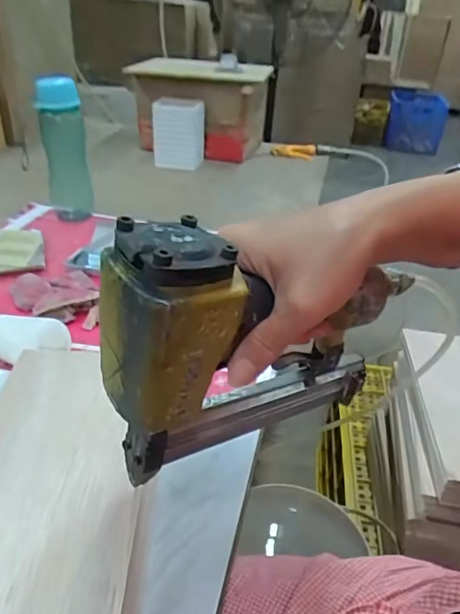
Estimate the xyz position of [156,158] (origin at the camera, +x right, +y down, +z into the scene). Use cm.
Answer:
(-19.2, -38.5, 134.9)

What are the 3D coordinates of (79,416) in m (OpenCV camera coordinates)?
(-0.117, 0.085, 0.388)

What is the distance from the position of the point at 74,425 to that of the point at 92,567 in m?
0.125

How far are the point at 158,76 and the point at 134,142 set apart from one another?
11.31 inches

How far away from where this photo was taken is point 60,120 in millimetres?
916

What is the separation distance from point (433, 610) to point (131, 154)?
1.335m

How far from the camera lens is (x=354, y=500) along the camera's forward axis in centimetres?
90.9

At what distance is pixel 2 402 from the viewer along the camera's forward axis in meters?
0.395

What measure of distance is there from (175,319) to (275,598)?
345mm

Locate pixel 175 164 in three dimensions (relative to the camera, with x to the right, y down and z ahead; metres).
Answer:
(-0.143, -0.377, 1.367)

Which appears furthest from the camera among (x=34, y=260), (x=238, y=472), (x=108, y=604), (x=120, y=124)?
(x=120, y=124)

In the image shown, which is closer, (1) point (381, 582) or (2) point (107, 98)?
(1) point (381, 582)

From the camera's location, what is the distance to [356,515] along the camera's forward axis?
2.650ft

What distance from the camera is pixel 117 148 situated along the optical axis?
1488 millimetres

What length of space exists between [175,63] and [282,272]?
50.84 inches

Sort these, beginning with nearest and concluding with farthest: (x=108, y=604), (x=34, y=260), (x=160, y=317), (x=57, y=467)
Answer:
(x=160, y=317)
(x=108, y=604)
(x=57, y=467)
(x=34, y=260)

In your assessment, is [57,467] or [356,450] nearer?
[57,467]

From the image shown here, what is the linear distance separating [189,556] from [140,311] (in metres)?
0.256

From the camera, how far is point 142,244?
22.4cm

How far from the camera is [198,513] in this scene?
417 millimetres

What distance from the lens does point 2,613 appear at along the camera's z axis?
9.91 inches

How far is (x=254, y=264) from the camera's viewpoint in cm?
28.1

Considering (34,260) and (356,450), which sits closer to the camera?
(34,260)
